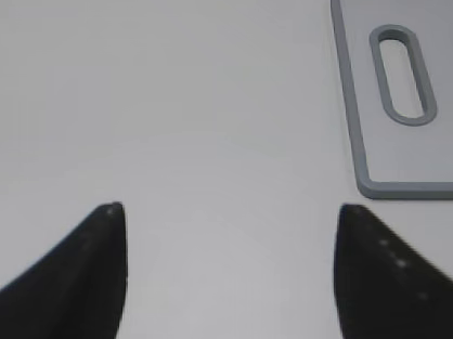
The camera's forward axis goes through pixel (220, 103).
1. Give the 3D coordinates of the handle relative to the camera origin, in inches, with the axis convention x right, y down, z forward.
(6.0, -2.4, 18.4)
